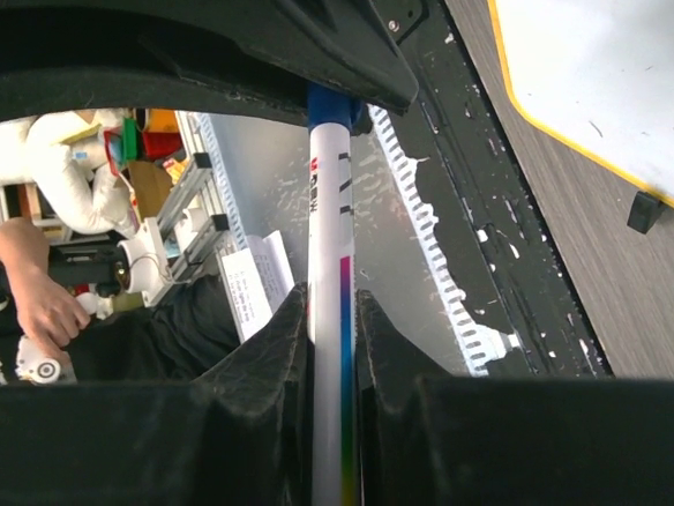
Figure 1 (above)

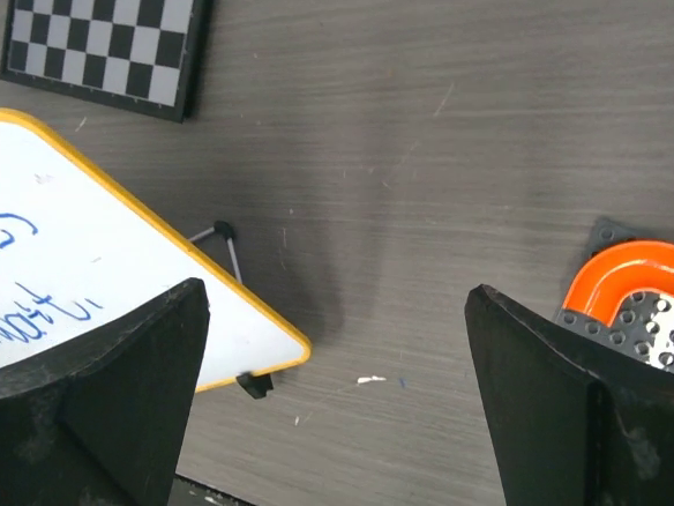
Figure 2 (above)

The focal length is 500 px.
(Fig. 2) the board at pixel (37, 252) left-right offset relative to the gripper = Left by 212 millimeters.
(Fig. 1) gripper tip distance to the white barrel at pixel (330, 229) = 45 millimeters.
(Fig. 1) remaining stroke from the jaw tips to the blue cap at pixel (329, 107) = 22 millimeters.
